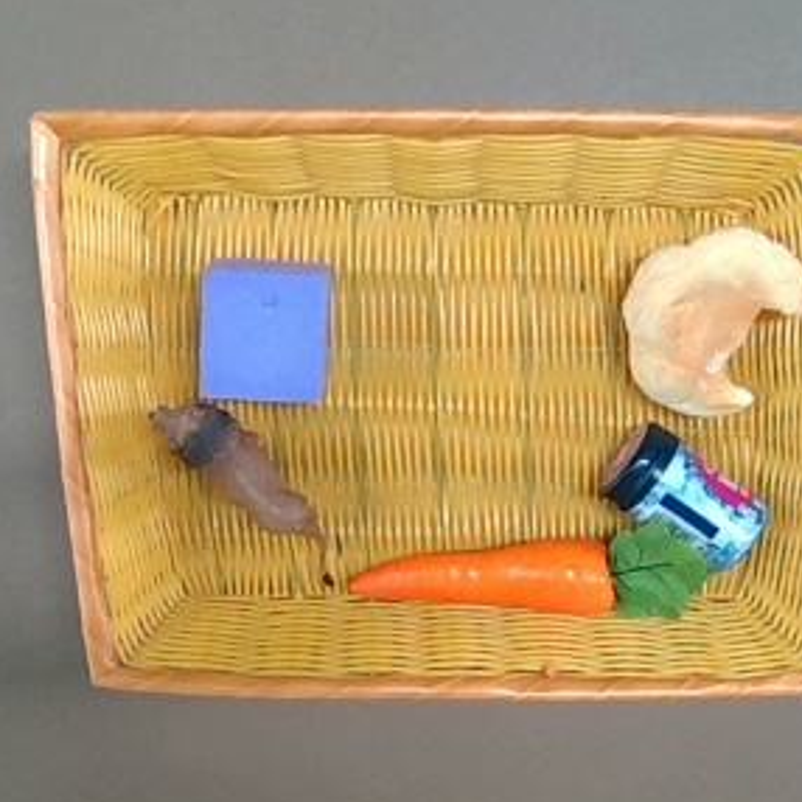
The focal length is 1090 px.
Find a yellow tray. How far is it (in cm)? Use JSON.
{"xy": [483, 239], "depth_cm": 56.7}
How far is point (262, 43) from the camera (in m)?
0.56
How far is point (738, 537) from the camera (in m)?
0.56
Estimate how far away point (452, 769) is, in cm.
62.9
